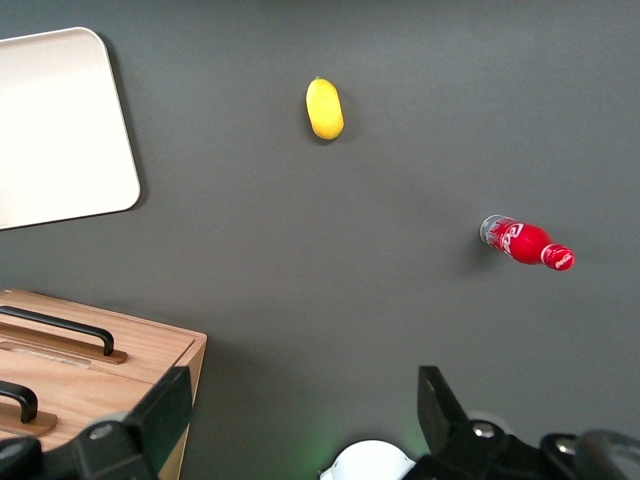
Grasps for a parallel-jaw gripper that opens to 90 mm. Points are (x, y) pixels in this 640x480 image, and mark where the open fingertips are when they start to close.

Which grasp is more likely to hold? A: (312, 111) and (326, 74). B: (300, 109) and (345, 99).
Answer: B

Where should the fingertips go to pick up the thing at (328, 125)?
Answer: [[302, 114], [346, 106]]

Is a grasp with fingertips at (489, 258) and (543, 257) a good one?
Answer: No

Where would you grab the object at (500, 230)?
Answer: [[534, 275], [561, 232]]

